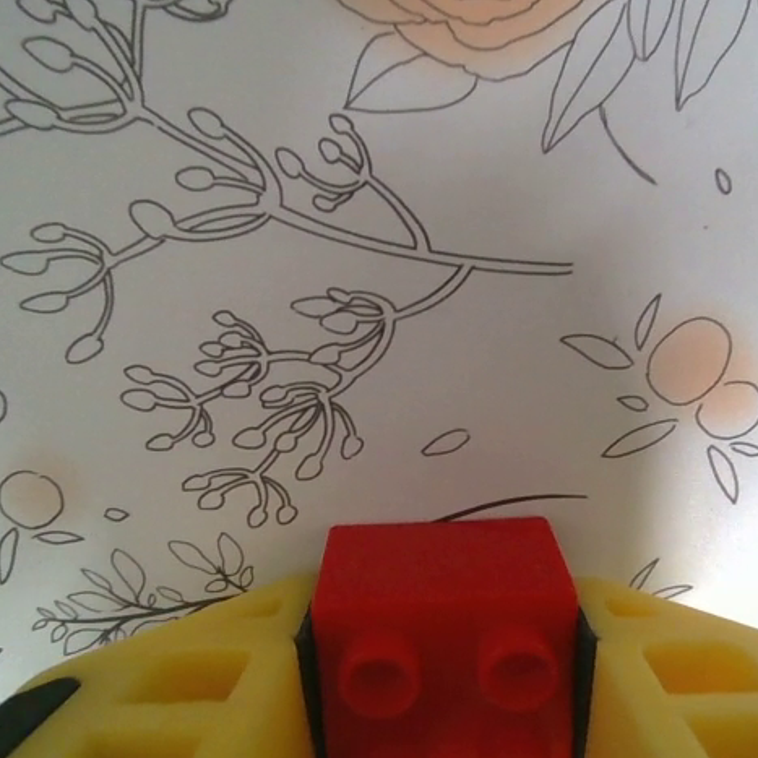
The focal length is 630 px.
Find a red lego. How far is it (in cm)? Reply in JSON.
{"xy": [445, 620], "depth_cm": 7.5}
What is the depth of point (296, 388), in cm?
8.6
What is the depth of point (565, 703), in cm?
7.8
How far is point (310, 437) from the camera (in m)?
0.087
